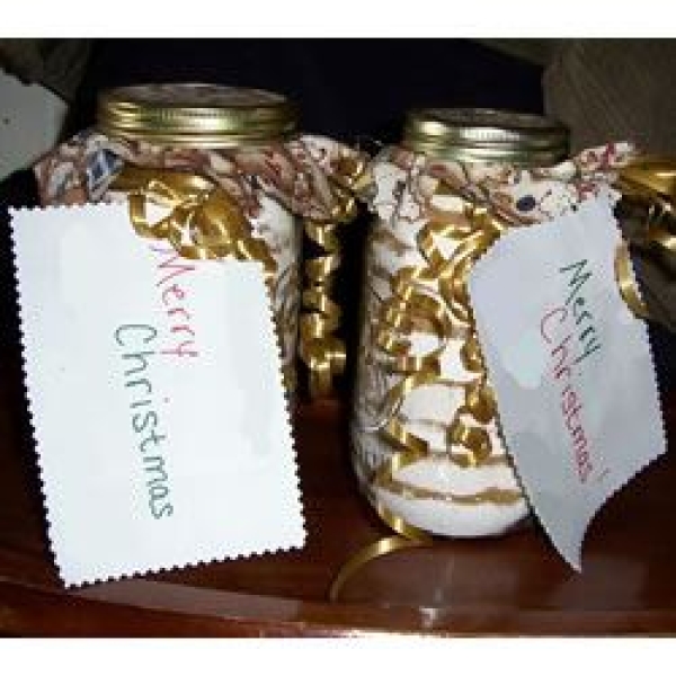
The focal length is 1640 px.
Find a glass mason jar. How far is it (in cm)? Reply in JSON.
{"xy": [435, 325], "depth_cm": 67.3}
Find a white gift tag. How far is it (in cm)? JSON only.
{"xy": [151, 400], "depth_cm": 65.1}
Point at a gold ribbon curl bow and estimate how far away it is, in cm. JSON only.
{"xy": [427, 371], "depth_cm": 67.8}
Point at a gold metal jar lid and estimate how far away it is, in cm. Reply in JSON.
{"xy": [196, 115], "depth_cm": 65.6}
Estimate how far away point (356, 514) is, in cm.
72.5
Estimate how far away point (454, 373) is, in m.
0.68
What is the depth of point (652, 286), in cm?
90.8
